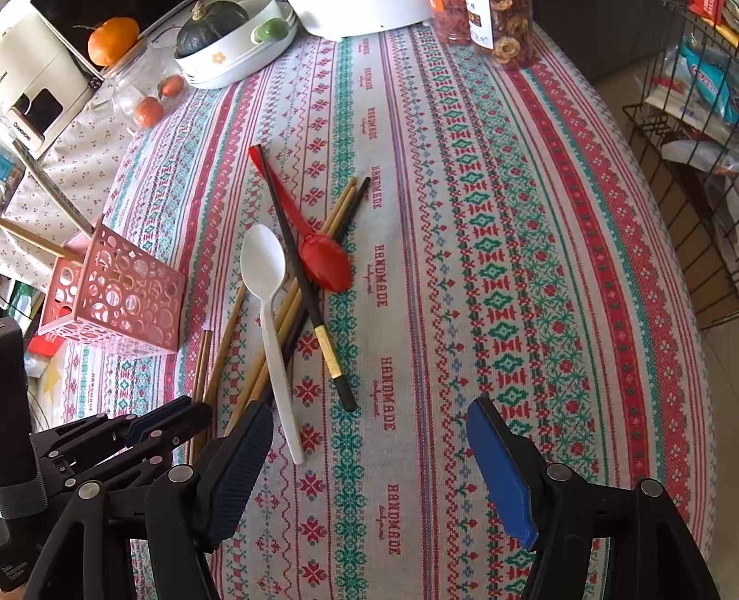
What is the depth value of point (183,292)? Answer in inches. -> approximately 10.2 inches
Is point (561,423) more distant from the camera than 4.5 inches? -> yep
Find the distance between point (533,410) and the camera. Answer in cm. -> approximately 16.0 centimeters
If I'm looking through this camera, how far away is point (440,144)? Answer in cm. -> approximately 23.3 centimeters
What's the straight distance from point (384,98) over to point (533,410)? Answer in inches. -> approximately 10.8 inches
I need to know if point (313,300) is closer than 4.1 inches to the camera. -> nope
